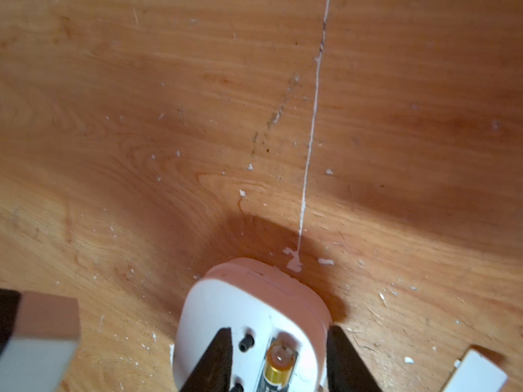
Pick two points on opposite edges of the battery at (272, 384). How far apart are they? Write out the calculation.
True size: about 1.5 cm
Opposite edges: (259, 381), (287, 389)
Size in pixels = sqrt((287 - 259)^2 + (389 - 381)^2) = 29 px
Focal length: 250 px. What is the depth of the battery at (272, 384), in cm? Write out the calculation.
Depth = focal length * true size / size in pixels = 250 * 1.5 / 29 = 12.9 cm
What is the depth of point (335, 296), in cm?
16.1
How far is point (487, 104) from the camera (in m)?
0.125
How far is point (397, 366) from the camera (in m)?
0.149
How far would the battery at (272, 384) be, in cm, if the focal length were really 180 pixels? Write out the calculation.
Depth = focal length * true size / size in pixels = 180 * 1.5 / 29 = 9.3 cm
